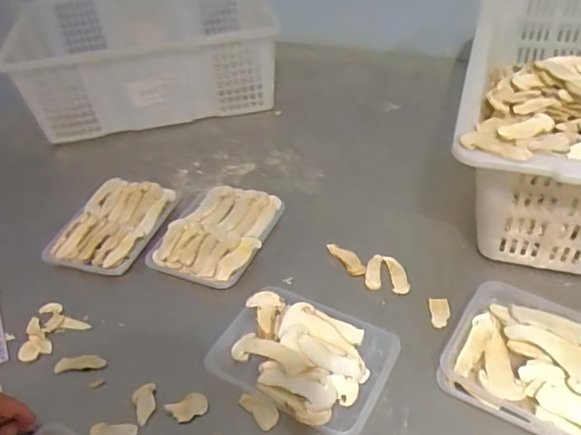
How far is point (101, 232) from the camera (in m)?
0.708
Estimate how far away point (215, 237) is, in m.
0.695
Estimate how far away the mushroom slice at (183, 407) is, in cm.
52.8
